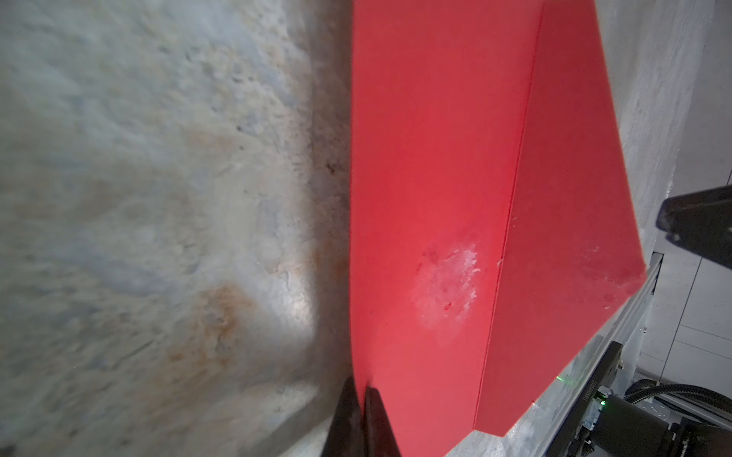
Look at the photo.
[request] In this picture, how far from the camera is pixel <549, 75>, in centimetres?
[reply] Close to 10.4 cm.
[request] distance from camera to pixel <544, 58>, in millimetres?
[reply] Roughly 103 mm from the viewpoint.
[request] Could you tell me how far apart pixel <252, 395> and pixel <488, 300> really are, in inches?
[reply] That's roughly 4.7 in.
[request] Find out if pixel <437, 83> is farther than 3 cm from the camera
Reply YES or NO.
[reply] YES
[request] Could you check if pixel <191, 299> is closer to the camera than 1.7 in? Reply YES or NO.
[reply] NO
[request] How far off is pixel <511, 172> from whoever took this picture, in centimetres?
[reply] Roughly 11.7 cm from the viewpoint.
